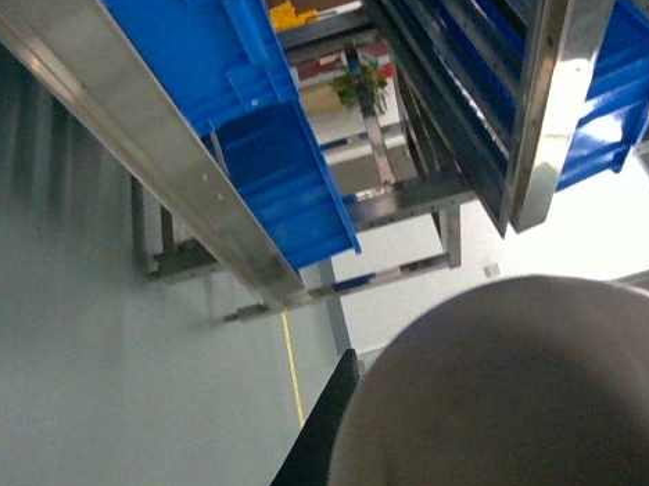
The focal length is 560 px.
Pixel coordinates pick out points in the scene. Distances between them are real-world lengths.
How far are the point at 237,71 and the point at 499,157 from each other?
0.587 metres

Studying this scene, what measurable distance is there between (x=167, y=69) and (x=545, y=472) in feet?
2.402

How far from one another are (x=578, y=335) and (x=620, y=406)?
0.038ft

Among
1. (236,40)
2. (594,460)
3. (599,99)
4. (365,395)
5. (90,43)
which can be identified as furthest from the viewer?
(599,99)

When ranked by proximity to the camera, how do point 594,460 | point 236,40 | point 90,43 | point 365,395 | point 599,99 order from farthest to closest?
point 599,99 → point 236,40 → point 90,43 → point 365,395 → point 594,460

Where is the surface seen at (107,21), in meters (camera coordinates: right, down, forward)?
(-0.214, -0.221, 0.556)

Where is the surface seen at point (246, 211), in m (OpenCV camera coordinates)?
(-0.124, -0.052, 0.896)

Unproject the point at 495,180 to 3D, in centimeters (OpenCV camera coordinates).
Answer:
(34.5, -12.7, 110.7)

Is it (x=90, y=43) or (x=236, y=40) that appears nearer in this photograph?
(x=90, y=43)

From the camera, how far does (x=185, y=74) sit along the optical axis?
732 millimetres

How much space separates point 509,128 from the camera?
3.316ft

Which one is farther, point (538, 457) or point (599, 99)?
point (599, 99)

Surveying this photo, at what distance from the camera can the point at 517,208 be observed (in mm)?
1082

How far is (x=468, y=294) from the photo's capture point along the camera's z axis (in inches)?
3.87

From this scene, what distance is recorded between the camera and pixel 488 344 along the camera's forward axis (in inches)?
3.37

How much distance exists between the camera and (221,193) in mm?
831

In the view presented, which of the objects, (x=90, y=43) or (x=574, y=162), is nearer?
(x=90, y=43)

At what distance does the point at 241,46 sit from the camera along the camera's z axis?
0.709 metres

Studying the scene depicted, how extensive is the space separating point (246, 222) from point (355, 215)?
467 millimetres

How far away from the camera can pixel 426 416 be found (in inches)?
3.31

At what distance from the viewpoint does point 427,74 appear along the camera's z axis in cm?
139.8

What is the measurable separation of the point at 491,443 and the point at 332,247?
109.6cm
